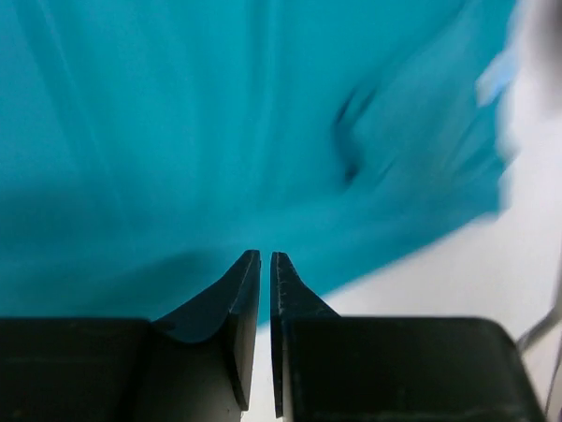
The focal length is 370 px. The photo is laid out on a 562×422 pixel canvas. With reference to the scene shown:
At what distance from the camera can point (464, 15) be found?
0.300 meters

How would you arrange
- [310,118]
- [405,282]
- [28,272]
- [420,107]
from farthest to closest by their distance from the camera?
[405,282] > [420,107] > [310,118] > [28,272]

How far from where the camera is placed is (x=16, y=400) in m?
0.029

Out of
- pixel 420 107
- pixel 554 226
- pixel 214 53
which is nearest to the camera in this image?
pixel 214 53

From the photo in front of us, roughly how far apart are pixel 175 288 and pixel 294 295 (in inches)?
4.89

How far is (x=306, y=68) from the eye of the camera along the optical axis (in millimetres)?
222

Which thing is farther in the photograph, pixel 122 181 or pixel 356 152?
pixel 356 152

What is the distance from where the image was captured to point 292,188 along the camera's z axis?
0.769ft

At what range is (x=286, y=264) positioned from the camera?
0.125 meters

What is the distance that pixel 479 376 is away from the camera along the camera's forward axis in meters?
0.031

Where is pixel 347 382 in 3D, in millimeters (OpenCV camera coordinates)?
(6, 14, 30)

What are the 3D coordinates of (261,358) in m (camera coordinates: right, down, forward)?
(-0.013, 0.098, 0.240)

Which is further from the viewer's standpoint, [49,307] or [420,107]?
[420,107]

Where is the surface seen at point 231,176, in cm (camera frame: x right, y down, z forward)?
(-2.8, -1.9, 20.8)

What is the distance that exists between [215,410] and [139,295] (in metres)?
0.135

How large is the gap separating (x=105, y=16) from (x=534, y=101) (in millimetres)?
434

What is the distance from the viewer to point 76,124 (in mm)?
159

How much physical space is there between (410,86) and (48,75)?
23.7 centimetres

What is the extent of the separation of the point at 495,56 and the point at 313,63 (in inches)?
8.55

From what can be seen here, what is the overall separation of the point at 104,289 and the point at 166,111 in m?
0.093

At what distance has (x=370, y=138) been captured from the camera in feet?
0.873

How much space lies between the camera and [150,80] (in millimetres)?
173

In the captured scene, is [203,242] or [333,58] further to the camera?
[333,58]
